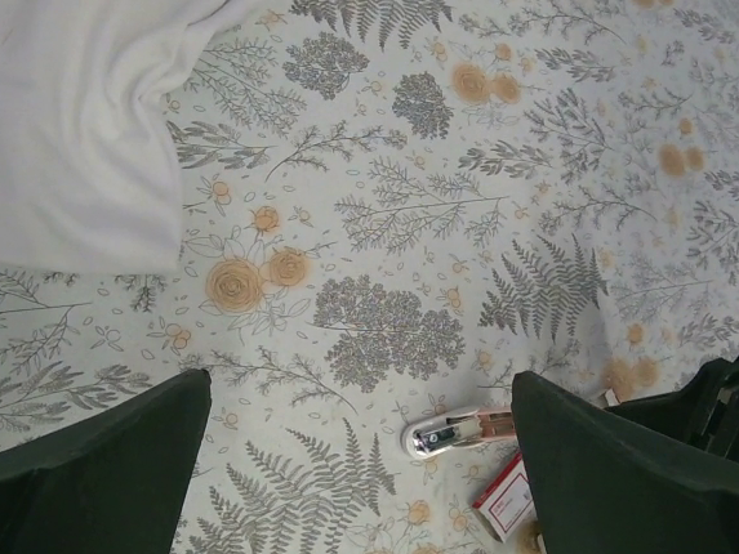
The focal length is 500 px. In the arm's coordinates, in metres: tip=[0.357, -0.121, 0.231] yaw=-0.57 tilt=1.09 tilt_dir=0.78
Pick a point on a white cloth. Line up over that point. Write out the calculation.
White cloth: pixel (58, 129)
Going straight down, the gripper lands at: (243, 391)
Error right in the image ≈ -0.122 m
Error up in the image ≈ 0.158 m
Image right, in the arm's axes = (cos(yaw), sin(yaw)) = (cos(-0.57), sin(-0.57)) = (0.842, -0.540)
Image up, in the arm's axes = (-sin(yaw), cos(yaw)) = (0.540, 0.842)
Move = error right · image right + error up · image up = -0.122 · (0.842, -0.540) + 0.158 · (0.540, 0.842) = (-0.017, 0.199) m
Goal = tip + move = (0.357, -0.121) + (-0.017, 0.199) = (0.340, 0.078) m
Distance to move = √((-0.017)² + 0.199²) = 0.200 m
Lined up before moving (within 0.02 m)? 0.200 ≥ 0.02, so no
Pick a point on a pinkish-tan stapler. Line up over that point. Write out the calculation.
Pinkish-tan stapler: pixel (455, 432)
Going straight down, the gripper lands at: (243, 391)
Error right in the image ≈ 0.160 m
Error up in the image ≈ -0.031 m
Image right, in the arm's axes = (cos(yaw), sin(yaw)) = (cos(-0.57), sin(-0.57)) = (0.842, -0.540)
Image up, in the arm's axes = (-sin(yaw), cos(yaw)) = (0.540, 0.842)
Move = error right · image right + error up · image up = 0.160 · (0.842, -0.540) + (-0.031) · (0.540, 0.842) = (0.118, -0.113) m
Goal = tip + move = (0.357, -0.121) + (0.118, -0.113) = (0.475, -0.234) m
Distance to move = √(0.118² + (-0.113)²) = 0.163 m
Lined up before moving (within 0.02 m)? 0.163 ≥ 0.02, so no
